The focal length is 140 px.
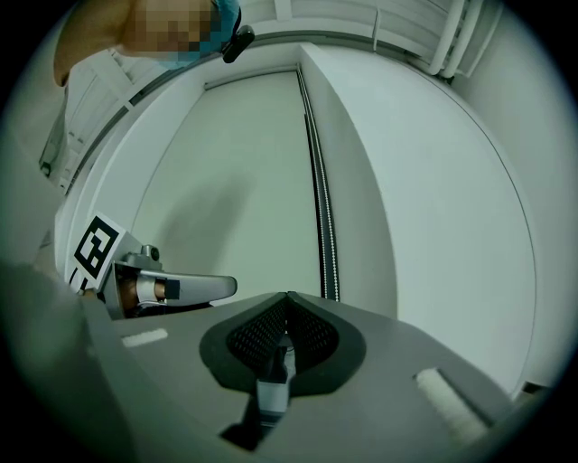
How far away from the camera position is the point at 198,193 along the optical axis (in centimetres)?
41.8

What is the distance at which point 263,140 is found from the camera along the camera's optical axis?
18.35 inches

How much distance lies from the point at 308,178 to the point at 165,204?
54.3 centimetres

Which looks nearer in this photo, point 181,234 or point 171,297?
point 171,297

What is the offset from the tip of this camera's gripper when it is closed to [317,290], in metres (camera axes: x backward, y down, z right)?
(-0.232, 0.111, 0.079)

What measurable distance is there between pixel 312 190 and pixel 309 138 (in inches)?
8.88

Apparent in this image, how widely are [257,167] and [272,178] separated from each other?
0.230 feet

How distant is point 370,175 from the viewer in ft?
0.484

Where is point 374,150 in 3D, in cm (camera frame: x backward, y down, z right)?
(-14.8, -10.2, 11.0)

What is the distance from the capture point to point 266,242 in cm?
37.0

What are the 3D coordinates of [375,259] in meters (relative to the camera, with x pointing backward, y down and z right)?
(-0.149, 0.037, 0.103)

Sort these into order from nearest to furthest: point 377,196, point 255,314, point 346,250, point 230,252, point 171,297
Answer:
point 255,314, point 171,297, point 377,196, point 346,250, point 230,252

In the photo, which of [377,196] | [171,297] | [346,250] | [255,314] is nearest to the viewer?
[255,314]

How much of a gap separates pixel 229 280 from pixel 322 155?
0.453 meters

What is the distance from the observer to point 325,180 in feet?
1.303

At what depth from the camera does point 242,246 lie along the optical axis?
369mm

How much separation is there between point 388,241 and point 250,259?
32.4cm

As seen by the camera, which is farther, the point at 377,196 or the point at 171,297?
the point at 377,196

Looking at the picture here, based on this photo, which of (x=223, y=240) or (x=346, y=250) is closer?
(x=346, y=250)

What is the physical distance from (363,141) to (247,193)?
0.344 m

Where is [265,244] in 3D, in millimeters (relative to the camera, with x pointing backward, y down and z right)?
(-369, 44, -67)

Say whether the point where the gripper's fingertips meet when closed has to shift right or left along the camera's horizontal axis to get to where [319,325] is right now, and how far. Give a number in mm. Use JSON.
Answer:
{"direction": "right", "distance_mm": 23}

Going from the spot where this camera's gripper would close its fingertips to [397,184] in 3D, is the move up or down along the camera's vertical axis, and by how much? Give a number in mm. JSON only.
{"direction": "up", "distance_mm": 106}

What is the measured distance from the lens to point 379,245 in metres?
0.139

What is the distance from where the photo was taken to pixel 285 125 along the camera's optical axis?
19.19 inches

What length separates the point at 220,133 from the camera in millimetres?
493

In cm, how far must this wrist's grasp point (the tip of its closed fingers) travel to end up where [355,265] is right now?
16.2
